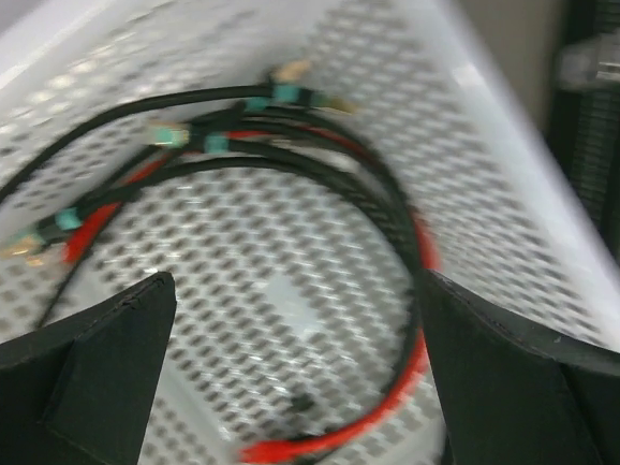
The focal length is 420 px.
[request] What's the distance to the white basket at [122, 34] from the camera position? I need it in meters.
[reply] 0.174 metres.
[request] In the photo, does the white basket appear to the left of the hand?
[reply] Yes
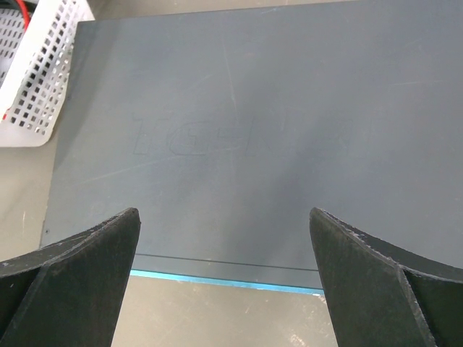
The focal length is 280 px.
[request] What's the distance to the white basket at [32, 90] from the camera position? I need it in meters.
[reply] 0.304 metres.
[request] In the photo, does the white basket appear to the left of the hand?
[reply] Yes
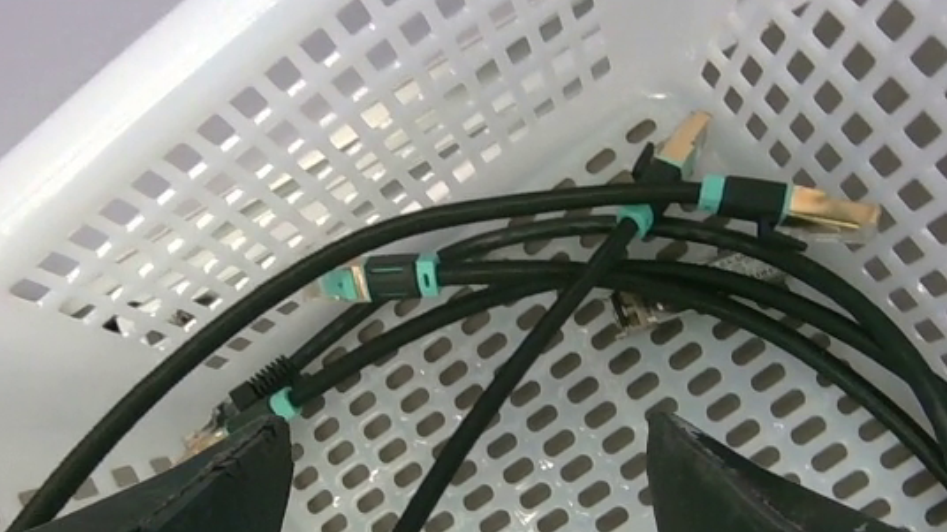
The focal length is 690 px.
[request] What's the distance to the white basket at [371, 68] from the camera position? I need it in meters.
[reply] 0.171 metres.
[request] In the photo, does the white basket appear to the left of the hand?
[reply] Yes
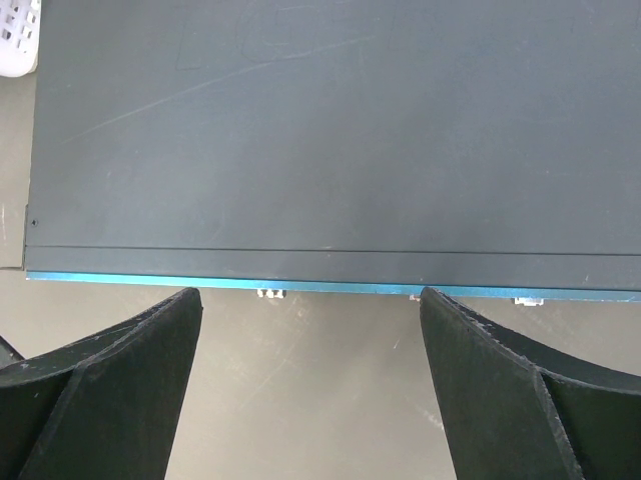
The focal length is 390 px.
[request] What's the distance to the white basket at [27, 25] from the camera position? I need it in meters.
[reply] 0.270 metres.
[request] In the photo, does the white basket appear to the left of the hand?
[reply] Yes
